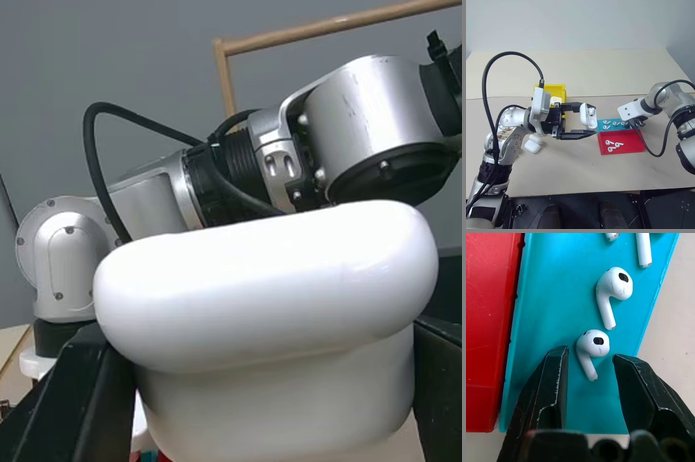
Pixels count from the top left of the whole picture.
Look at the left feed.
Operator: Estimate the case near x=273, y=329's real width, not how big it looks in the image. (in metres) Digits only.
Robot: 0.044
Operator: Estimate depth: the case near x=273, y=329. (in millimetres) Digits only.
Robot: 75
